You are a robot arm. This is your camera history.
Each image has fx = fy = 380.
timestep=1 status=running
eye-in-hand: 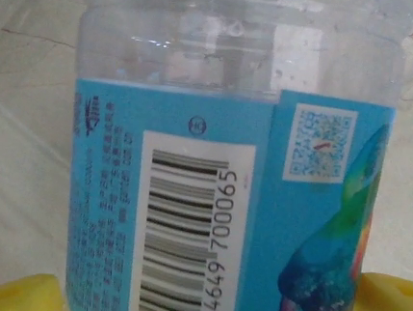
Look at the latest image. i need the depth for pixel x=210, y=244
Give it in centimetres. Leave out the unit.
6.1

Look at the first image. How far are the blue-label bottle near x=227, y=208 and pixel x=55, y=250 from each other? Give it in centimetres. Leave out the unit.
8.8

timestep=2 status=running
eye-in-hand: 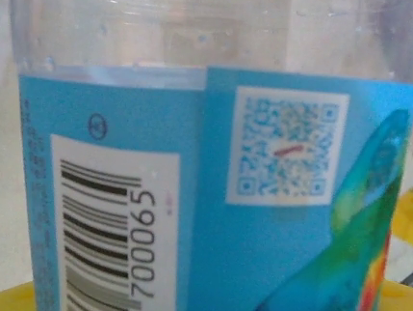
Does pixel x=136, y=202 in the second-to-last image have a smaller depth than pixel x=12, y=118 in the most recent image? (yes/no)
yes

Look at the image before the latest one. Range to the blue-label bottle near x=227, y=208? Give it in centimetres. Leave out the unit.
6.0

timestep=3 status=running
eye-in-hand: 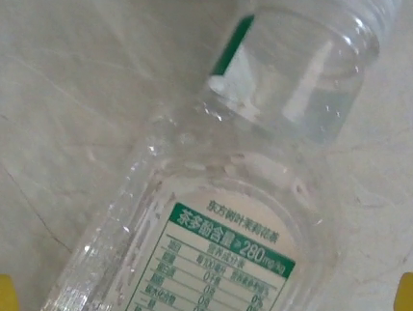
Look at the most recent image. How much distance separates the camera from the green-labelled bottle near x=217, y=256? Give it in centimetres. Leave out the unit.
13.8

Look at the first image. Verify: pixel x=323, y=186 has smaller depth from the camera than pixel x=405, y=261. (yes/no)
yes

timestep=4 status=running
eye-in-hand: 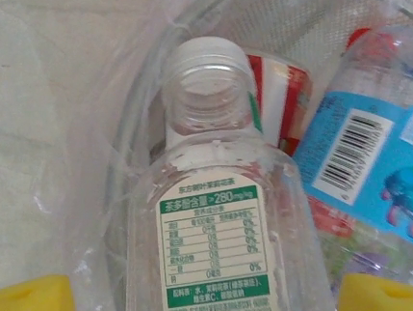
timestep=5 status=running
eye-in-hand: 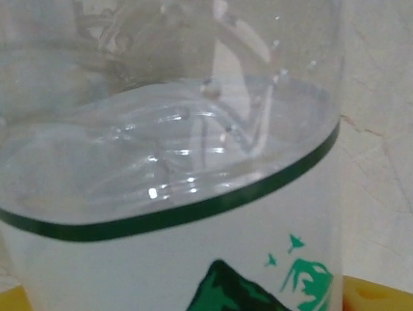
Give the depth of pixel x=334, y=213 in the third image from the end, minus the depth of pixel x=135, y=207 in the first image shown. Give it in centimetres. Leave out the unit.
7.8

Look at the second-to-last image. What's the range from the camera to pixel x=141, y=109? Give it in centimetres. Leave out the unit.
15.2

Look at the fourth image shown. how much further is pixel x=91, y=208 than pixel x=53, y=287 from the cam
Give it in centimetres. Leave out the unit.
5.9

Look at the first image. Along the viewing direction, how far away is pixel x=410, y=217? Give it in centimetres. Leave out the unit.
14.7

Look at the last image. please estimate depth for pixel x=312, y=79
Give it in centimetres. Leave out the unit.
12.7

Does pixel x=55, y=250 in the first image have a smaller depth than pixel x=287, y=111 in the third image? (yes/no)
no

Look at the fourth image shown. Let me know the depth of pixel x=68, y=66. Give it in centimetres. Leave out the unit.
42.7

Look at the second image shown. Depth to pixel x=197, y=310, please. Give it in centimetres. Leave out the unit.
5.2

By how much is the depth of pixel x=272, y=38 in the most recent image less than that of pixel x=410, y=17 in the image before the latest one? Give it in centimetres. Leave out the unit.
11.4

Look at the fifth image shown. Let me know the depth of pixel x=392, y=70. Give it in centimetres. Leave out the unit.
14.0

